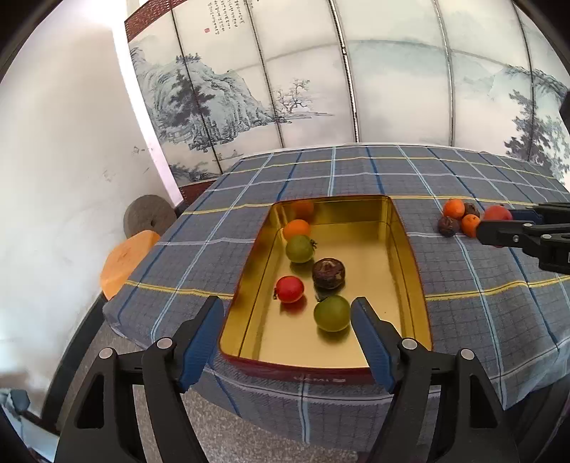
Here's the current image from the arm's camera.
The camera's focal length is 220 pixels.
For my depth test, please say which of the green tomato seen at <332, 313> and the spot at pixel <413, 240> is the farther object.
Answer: The spot at pixel <413, 240>
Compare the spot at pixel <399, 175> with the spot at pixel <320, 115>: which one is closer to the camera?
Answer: The spot at pixel <399, 175>
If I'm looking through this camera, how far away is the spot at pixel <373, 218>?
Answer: ~12.3 inches
